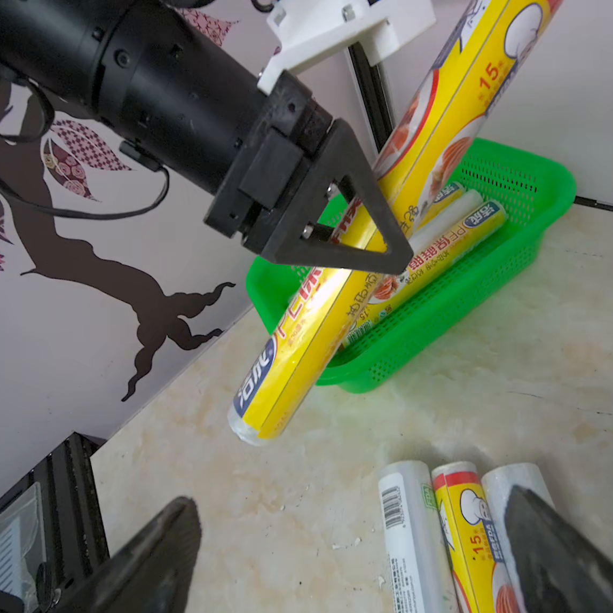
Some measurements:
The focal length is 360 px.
- Please give the horizontal and the vertical move that line up the jaws with the outermost yellow roll at [497, 32]. Reply in plain English.
- Adjust 2.8 inches to the right and 4.8 inches up.
- Relative to where the hand is now, is the white roll at [418, 564] left or right? Reply in plain English.
- For the white roll at [418, 564], it's right.
- fingers to the barcode how far
Reply in plain English.
- The barcode is 9.2 inches away.
- How far forward until the jaws are level with the white roll at [418, 564]? Reply in plain English.
- 3.8 inches forward.
- What is the depth gap between the gripper fingertips and the outermost yellow roll at [497, 32], along the approach direction only? Reply in plain English.
- 6.0 inches forward.
